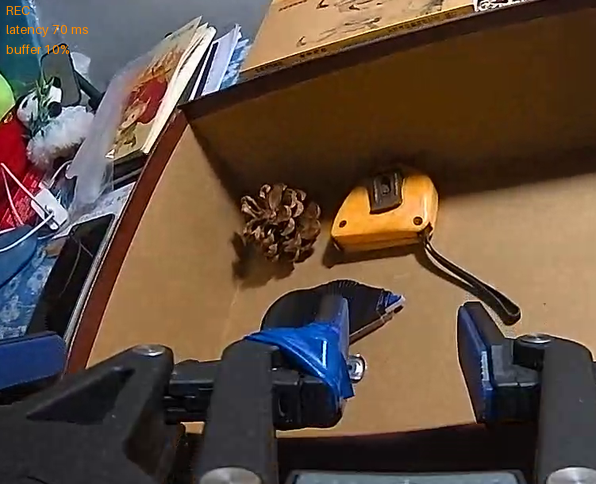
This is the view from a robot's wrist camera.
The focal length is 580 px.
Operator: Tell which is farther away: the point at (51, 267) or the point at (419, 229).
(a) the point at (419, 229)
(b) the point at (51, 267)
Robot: b
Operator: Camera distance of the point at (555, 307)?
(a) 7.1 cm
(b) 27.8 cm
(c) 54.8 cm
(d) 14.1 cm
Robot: b
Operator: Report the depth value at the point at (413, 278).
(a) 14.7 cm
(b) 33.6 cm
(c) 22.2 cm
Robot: b
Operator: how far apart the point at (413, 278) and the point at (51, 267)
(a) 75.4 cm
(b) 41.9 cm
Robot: b
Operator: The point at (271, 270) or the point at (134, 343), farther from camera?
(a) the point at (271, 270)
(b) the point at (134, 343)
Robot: a
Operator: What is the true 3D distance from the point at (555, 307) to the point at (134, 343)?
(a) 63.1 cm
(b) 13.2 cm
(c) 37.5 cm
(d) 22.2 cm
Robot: d
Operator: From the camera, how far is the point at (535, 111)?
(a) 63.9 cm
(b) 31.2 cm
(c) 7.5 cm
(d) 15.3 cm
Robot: b
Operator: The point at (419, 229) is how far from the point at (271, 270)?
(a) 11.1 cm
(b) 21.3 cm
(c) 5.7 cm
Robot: a
